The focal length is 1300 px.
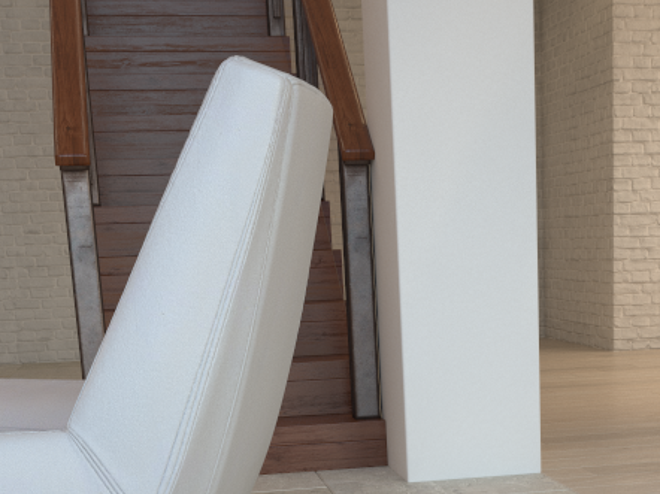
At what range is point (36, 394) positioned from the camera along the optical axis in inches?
99.3

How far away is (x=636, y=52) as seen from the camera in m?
8.72

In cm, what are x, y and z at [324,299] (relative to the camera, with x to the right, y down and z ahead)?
(-2, 20, 520)

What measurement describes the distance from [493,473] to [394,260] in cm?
74

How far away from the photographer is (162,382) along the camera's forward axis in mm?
1795

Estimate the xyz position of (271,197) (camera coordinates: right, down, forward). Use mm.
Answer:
(-79, -63, 1878)

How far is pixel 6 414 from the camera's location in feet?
8.16

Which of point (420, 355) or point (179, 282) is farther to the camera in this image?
point (420, 355)

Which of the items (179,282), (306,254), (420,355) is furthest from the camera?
(420,355)

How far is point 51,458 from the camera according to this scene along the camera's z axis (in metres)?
1.76

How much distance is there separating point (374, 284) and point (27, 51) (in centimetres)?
580

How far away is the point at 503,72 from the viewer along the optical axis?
4.18 meters

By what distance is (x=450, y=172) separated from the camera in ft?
13.6

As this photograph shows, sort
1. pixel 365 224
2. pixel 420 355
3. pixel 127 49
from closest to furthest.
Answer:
pixel 420 355, pixel 365 224, pixel 127 49

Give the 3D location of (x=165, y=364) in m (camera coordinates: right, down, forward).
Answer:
(-0.22, 0.16, 1.80)

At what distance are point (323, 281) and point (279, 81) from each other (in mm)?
3365

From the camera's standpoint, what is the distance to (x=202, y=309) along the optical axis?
71.6 inches

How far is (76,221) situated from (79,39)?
757mm

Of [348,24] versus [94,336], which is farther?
[348,24]

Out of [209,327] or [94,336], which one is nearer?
[209,327]

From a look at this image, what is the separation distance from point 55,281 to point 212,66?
148 inches

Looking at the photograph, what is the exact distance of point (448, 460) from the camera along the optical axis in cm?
415

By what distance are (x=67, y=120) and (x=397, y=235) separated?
1.13 metres
